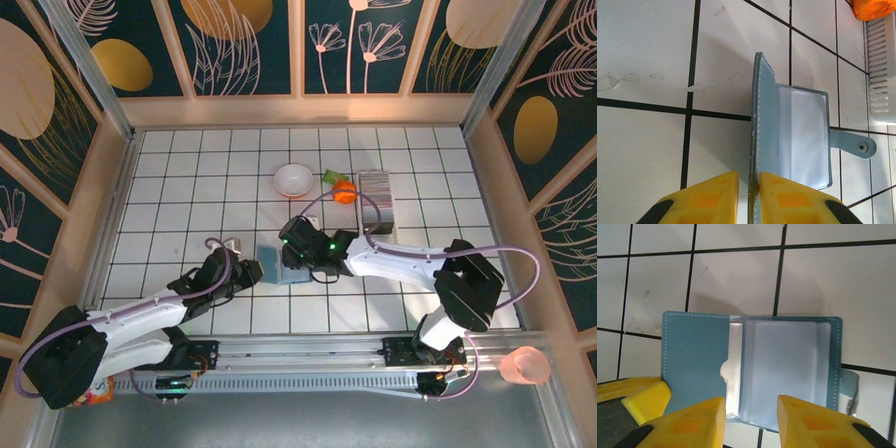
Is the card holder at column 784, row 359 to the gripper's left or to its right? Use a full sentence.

To bring the tool in line with the card holder at column 784, row 359, nudge it right.

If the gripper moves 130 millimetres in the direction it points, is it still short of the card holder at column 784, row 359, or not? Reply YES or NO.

NO

